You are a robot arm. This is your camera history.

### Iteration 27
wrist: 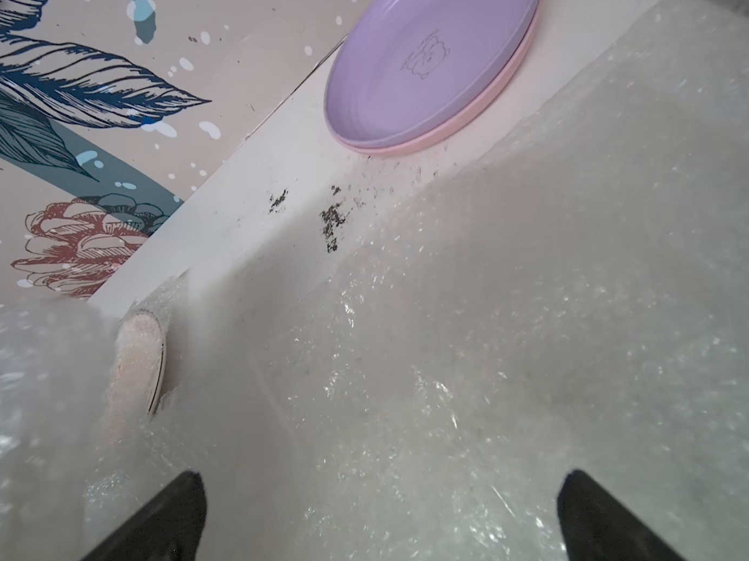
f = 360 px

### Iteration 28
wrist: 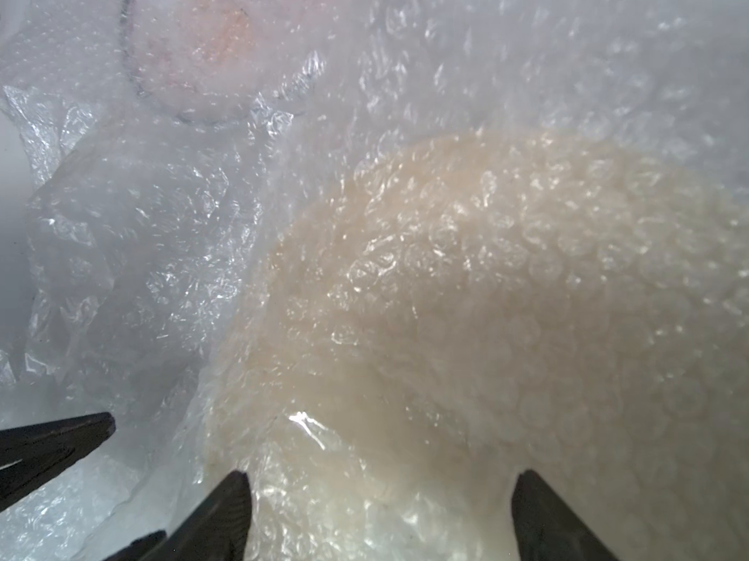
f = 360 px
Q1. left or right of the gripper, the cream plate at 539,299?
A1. Right.


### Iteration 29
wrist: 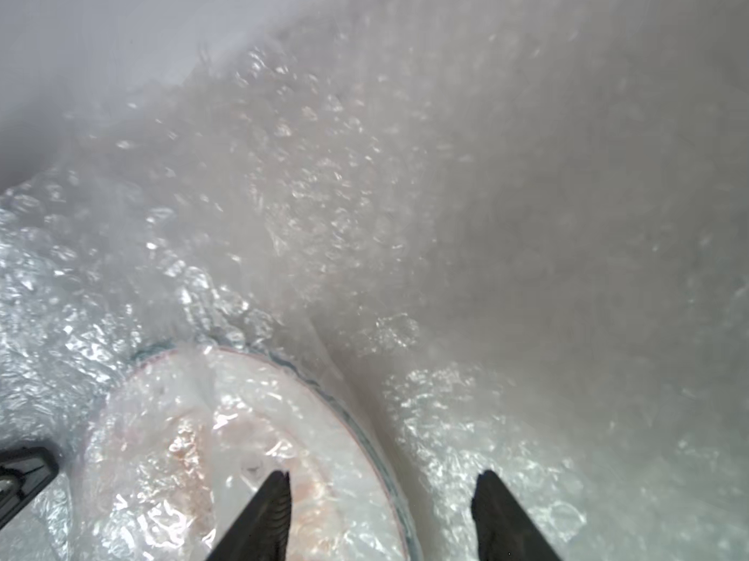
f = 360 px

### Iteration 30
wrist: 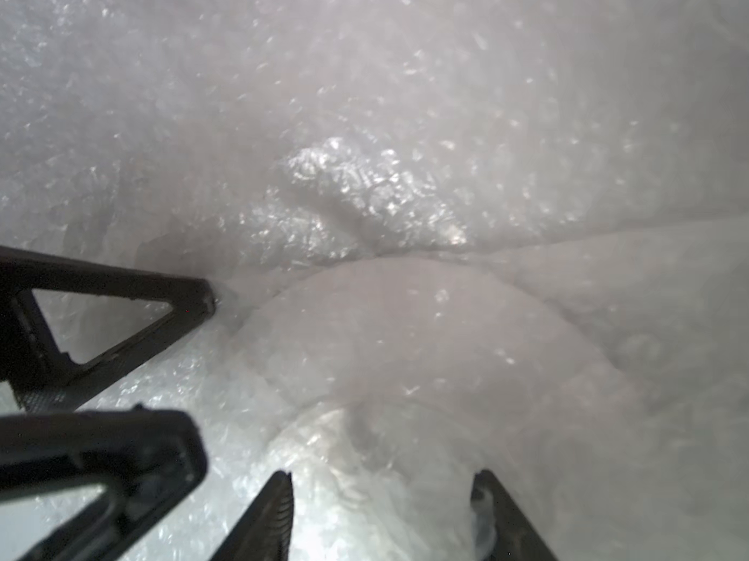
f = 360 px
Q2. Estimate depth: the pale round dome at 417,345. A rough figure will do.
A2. 5 inches.


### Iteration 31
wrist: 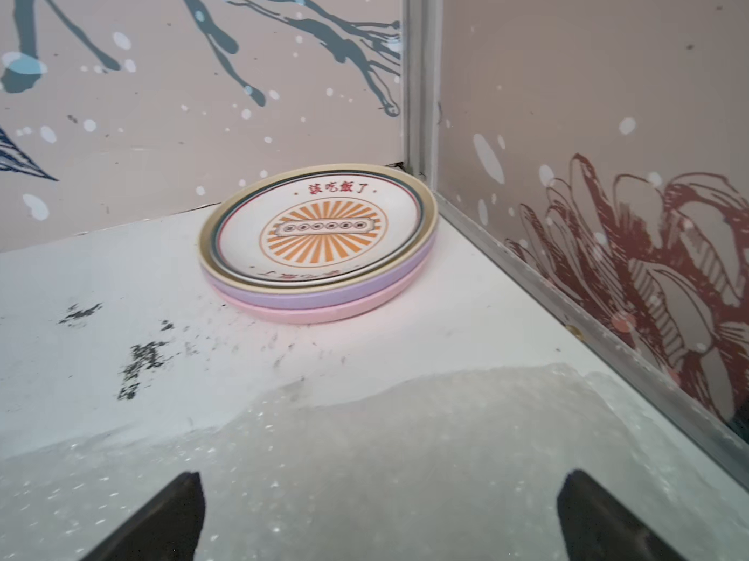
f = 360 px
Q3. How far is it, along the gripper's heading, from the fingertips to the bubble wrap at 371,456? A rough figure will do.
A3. 3 inches.

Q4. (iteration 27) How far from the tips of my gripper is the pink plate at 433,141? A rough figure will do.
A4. 10 inches.

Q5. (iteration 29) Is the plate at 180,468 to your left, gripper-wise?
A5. Yes.

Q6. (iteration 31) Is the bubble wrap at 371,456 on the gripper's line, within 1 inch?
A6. No.

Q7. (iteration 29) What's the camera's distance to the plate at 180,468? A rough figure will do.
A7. 7 inches.

